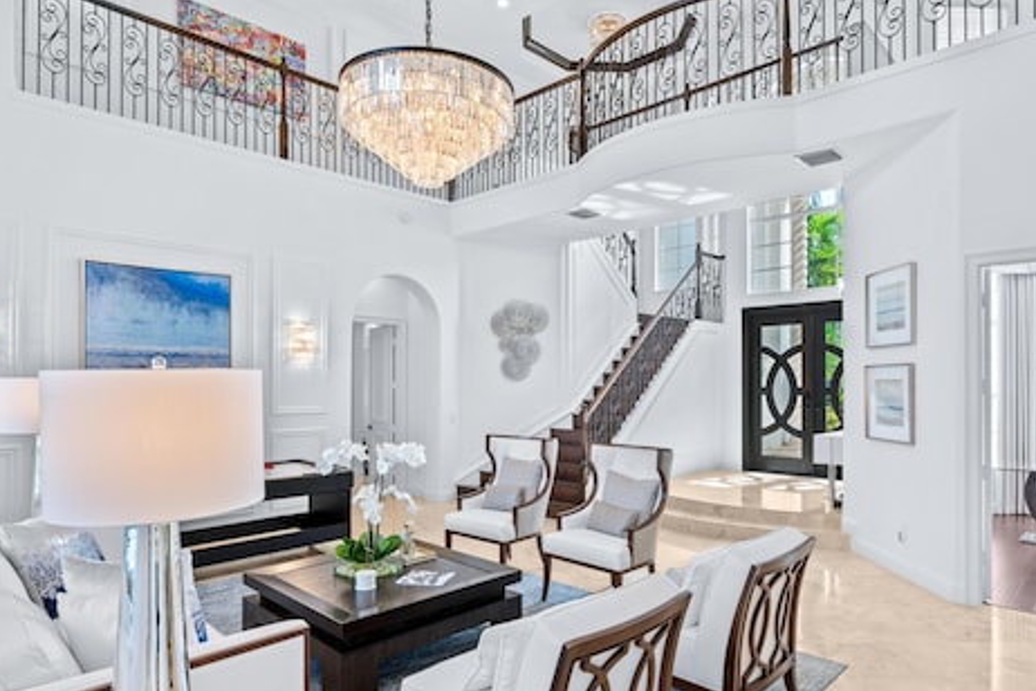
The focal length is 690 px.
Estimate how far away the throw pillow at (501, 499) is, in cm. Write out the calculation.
Edge pixels: (484, 496), (525, 499)
Real size ≈ 33.4 cm
Apparent size = √((525 − 484)² + (499 − 496)²) = 41 px
Depth = focal length × real size / apparent size = 690 × 33.4 / 41 = 562.1 cm
